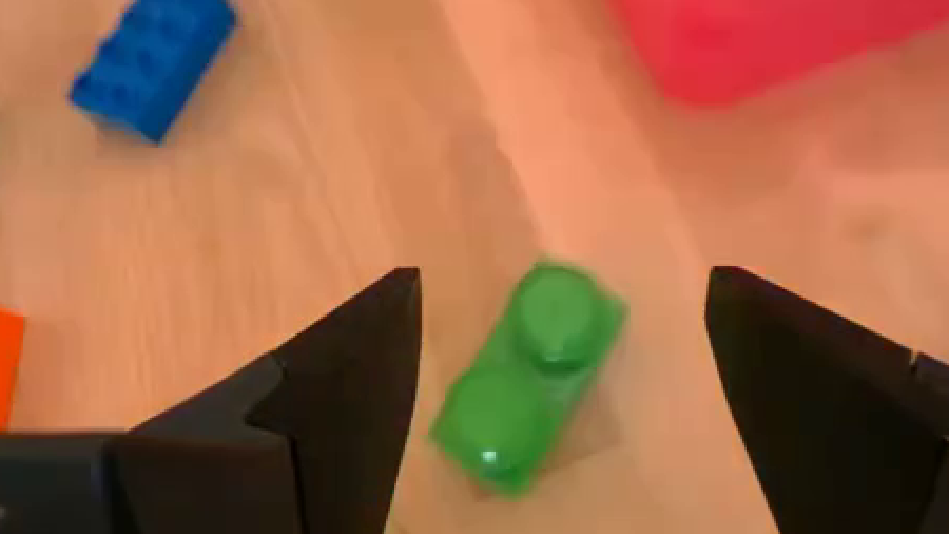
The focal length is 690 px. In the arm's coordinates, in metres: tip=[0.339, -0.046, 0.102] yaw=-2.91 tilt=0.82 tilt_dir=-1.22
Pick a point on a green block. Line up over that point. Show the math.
Green block: at (528, 378)
Where the gripper would land: (573, 374)
Error right in the picture ≈ -0.011 m
Error up in the picture ≈ 0.000 m
Picture right, in the arm's axes = (cos(yaw), sin(yaw)) = (cos(-2.91), sin(-2.91)) = (-0.973, -0.230)
Picture up, in the arm's axes = (-sin(yaw), cos(yaw)) = (0.230, -0.973)
Move = error right × picture right + error up × picture up = -0.011 × (-0.973, -0.230) + 0.000 × (0.230, -0.973) = (0.011, 0.003) m
New position = tip + move = (0.339, -0.046) + (0.011, 0.003) = (0.350, -0.043) m
Distance to move = √(0.011² + 0.003²) = 0.011 m
Lined up before moving (within 0.02 m)? 0.011 < 0.02, so yes
